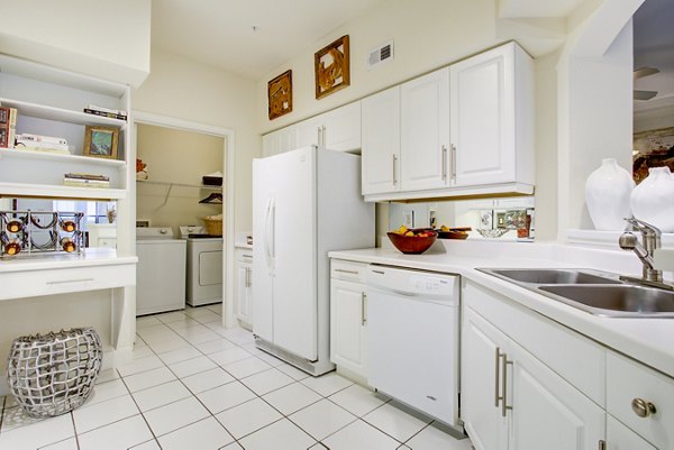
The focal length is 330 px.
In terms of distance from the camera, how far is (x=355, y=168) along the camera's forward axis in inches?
109

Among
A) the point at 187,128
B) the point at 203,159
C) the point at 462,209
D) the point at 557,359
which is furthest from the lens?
the point at 203,159

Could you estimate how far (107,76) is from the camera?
2.45 meters

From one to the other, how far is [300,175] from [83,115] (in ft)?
5.33

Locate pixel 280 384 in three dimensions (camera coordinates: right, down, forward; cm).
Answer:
(-40, 113, 233)

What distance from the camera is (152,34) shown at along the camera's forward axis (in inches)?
119

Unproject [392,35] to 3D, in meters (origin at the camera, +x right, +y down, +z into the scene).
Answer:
(0.42, -1.44, 2.50)

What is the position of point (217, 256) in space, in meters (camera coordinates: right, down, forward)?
(-1.66, 0.44, 4.57)

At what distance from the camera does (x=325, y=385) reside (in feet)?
7.58

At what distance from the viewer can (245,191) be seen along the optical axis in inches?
150

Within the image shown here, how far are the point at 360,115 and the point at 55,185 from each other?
2.35 meters

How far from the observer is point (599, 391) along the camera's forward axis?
77cm

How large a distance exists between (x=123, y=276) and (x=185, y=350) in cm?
100

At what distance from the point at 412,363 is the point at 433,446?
0.40 m

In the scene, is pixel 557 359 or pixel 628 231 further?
pixel 628 231

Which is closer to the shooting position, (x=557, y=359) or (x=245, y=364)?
(x=557, y=359)

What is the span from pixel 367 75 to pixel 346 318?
1.92 meters

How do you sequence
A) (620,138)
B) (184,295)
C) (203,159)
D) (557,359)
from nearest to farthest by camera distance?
(557,359)
(620,138)
(184,295)
(203,159)

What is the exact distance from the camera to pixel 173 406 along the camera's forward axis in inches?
79.8

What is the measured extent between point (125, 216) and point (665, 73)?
16.7 feet

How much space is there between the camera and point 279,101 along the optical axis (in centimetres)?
358

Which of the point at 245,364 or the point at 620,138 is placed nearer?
the point at 620,138

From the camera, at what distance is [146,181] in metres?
4.41
